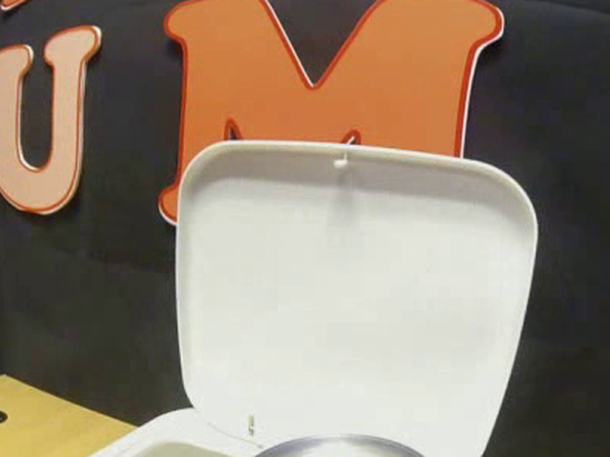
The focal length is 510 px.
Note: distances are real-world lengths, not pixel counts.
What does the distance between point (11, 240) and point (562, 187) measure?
0.659 meters

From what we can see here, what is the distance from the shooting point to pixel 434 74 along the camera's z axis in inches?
16.01

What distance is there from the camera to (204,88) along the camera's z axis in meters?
0.482

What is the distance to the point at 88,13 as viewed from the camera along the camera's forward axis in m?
0.532

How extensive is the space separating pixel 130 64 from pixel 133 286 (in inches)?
11.31

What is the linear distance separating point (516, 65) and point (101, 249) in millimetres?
487

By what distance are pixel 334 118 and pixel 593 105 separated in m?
0.222

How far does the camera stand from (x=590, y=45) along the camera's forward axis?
35.7cm

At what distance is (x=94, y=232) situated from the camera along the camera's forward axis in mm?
570

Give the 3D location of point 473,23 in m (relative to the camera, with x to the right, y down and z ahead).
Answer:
(0.137, -0.205, 0.388)

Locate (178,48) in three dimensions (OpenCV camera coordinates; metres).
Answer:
(-0.129, -0.218, 0.492)

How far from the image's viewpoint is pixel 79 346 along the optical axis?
60.9 centimetres

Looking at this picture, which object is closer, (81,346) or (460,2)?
(460,2)

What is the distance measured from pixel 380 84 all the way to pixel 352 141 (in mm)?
63

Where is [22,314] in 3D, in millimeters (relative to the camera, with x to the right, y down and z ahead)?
(-400, 116, 632)

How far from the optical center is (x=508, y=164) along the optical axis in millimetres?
398

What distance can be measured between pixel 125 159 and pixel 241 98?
0.524ft

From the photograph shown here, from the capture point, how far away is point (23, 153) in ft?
1.958

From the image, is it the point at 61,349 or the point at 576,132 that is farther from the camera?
the point at 61,349

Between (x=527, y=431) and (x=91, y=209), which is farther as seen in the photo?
(x=91, y=209)

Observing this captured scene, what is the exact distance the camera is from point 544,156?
387 mm
